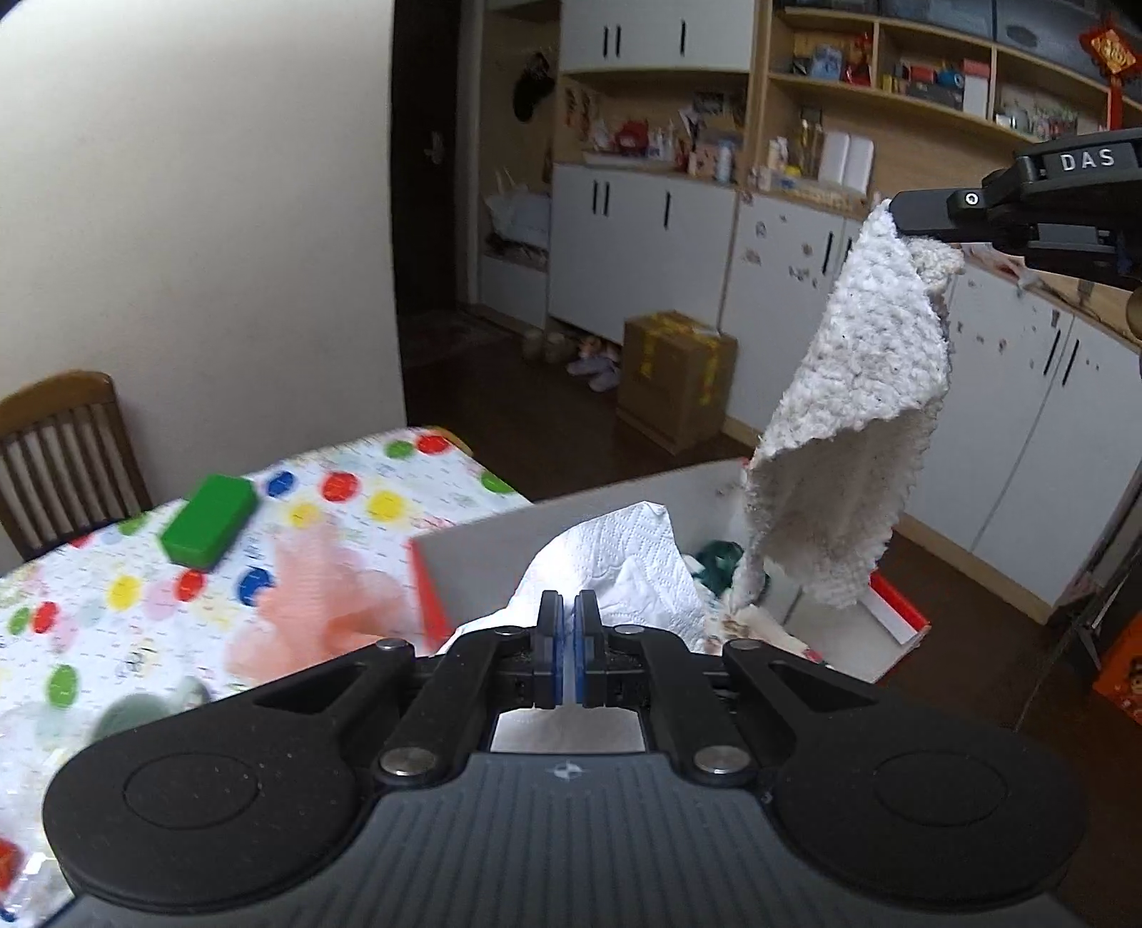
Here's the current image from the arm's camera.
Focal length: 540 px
Operator: Point to the green block, then give the depth in inches. Answer in JSON.
Robot: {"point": [209, 529], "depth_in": 16.3}
Operator: Locate a cardboard box with one point. Answer in JSON.
Robot: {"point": [675, 379]}
Operator: Where in the image do you see a white box, and how far from the camera (in inches)? Answer in JSON.
Robot: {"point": [500, 543], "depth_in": 14.0}
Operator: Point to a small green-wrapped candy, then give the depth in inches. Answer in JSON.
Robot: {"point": null, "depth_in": null}
Operator: Find the white paper towel. Give the pixel, then the depth in inches. Answer in JSON.
Robot: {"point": [629, 572], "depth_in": 6.5}
